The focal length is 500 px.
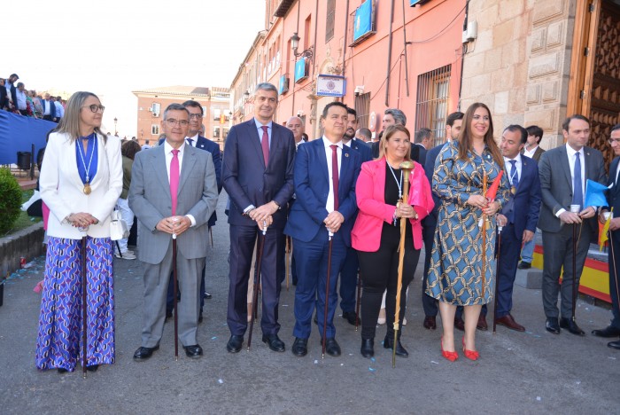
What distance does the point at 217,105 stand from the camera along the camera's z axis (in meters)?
73.6

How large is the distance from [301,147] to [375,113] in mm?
9543

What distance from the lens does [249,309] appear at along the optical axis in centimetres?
506

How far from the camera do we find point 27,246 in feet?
21.8

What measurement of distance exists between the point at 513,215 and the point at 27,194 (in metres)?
8.62

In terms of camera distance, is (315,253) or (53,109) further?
(53,109)

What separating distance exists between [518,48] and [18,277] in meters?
7.72

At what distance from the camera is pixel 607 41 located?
286 inches

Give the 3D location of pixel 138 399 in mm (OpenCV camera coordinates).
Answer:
(-1099, 1229, 3207)

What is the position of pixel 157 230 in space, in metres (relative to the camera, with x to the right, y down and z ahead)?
(-1.17, 0.17, 3.83)

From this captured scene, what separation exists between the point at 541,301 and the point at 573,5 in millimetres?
4068

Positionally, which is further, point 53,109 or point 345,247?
point 53,109

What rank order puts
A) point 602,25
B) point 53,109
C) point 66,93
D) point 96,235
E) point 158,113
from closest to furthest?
point 96,235 < point 602,25 < point 53,109 < point 66,93 < point 158,113

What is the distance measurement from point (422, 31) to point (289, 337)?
8.35 m

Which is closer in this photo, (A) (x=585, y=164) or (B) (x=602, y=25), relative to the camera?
(A) (x=585, y=164)

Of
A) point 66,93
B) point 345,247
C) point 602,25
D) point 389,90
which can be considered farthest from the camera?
point 66,93

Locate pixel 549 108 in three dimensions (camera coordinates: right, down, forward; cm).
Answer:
(341, -141, 713)

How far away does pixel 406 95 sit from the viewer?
11578mm

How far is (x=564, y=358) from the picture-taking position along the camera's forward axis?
4273 millimetres

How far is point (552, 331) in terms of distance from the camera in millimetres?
4922

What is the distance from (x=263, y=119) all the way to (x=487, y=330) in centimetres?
300

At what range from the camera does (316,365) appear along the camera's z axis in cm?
389

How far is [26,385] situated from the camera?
3334 mm
